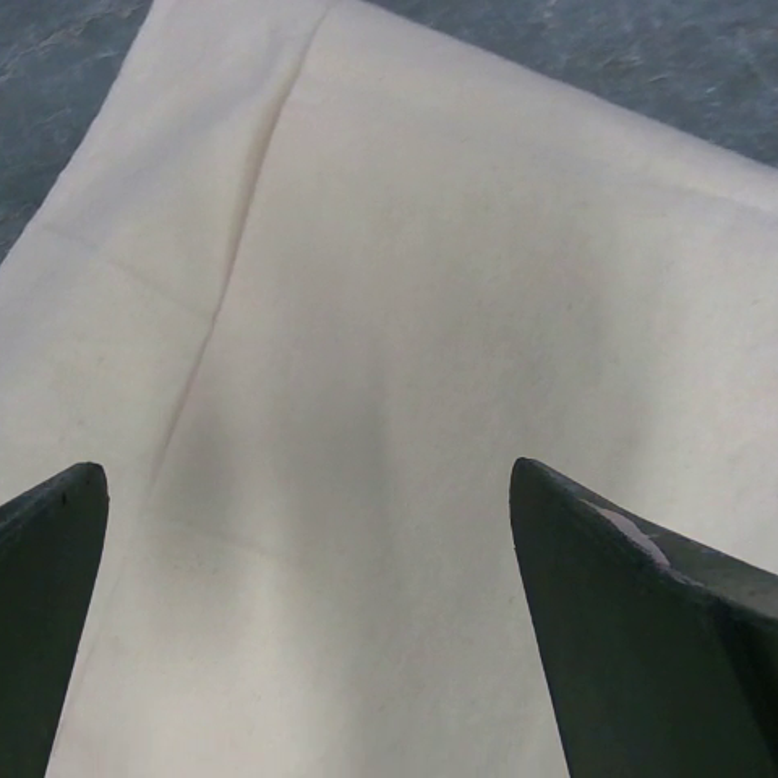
[request] fingertips—the cloth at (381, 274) distance, in m? No need to be exact.
[reply] 0.09 m.
